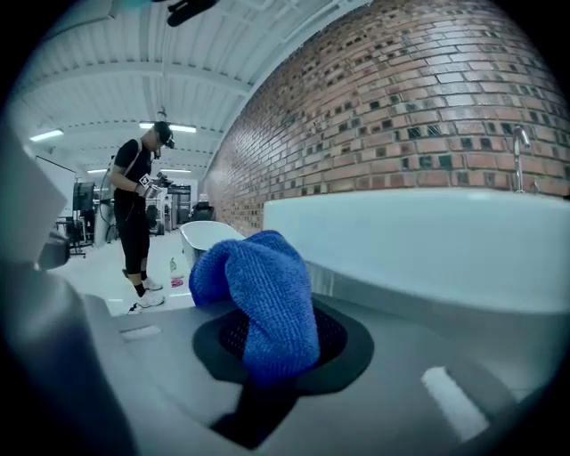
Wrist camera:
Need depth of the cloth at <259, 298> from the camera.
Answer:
The camera sees the cloth at <259, 298> at a depth of 6.4 centimeters.
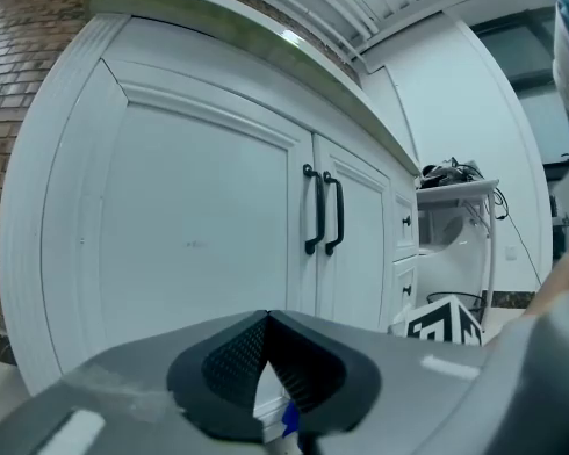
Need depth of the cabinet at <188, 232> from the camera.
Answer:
The camera sees the cabinet at <188, 232> at a depth of 13.8 centimeters.
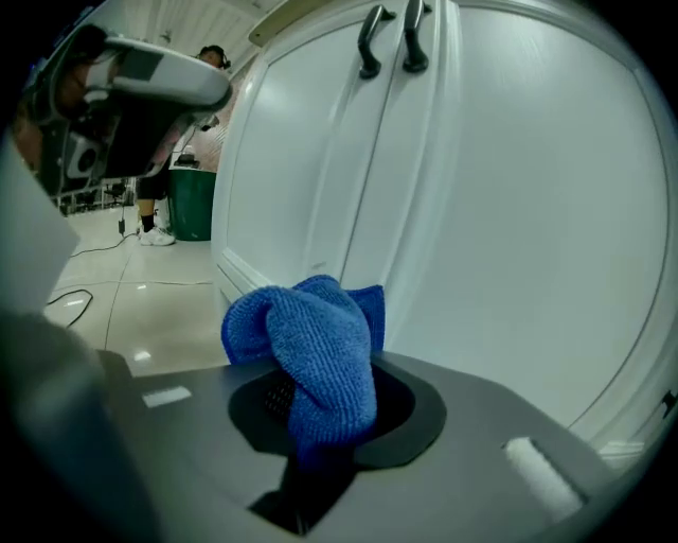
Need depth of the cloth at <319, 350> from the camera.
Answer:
The camera sees the cloth at <319, 350> at a depth of 5.7 centimeters.
